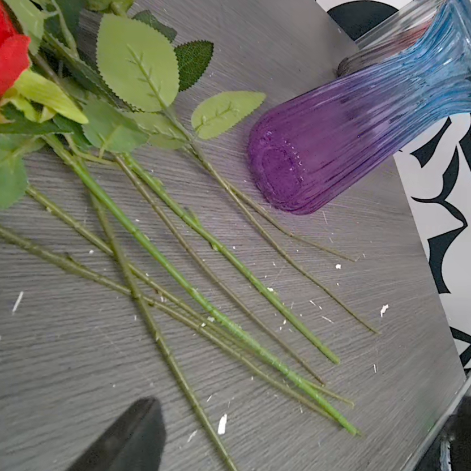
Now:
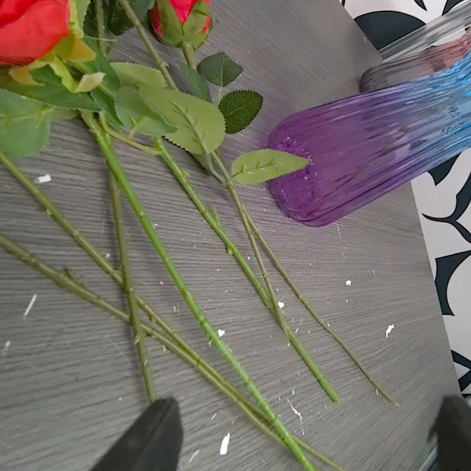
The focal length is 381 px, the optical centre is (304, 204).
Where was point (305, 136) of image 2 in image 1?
[285, 127]
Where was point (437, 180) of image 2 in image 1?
[422, 162]
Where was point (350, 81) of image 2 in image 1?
[326, 72]
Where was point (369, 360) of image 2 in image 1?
[365, 340]
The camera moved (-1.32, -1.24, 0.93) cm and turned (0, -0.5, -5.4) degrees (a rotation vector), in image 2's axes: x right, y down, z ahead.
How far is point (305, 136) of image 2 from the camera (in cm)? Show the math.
Match in image 1: (285, 127)
Lens distortion: small, but non-square pixels can throw off triangulation
Estimated depth: about 33.8 cm
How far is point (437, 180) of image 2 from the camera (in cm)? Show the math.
Match in image 1: (422, 162)
Lens distortion: small
Without the rotation = (422, 162) rotated by (0, 0.5, 5.4) degrees = (429, 173)
Shift in x = 429 - 437 = -8 px, too small to triangulate
Estimated depth: about 84.8 cm
